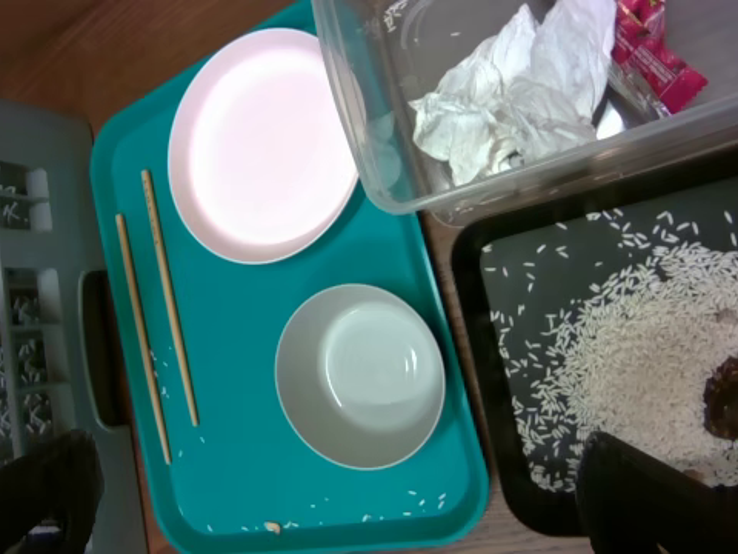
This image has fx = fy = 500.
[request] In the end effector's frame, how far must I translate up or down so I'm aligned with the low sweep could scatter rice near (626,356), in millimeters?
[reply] Down by 92 mm.
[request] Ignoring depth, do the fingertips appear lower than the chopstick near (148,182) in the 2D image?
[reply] Yep.
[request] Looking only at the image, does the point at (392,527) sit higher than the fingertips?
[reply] Nope.
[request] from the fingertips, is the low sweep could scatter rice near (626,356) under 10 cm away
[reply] Nope.
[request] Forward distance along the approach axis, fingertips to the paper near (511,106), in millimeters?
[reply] Approximately 209 mm.
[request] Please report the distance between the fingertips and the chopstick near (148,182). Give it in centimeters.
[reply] Approximately 43.0 cm.
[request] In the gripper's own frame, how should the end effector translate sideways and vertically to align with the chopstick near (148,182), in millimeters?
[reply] Left by 180 mm, down by 44 mm.
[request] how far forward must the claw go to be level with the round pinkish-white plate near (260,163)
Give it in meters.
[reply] Approximately 0.339 m.
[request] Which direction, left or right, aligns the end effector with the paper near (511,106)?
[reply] Right.
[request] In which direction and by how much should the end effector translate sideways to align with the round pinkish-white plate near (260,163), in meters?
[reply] Left by 0.065 m.
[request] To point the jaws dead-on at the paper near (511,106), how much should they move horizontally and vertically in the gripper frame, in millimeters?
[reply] Right by 92 mm, up by 42 mm.
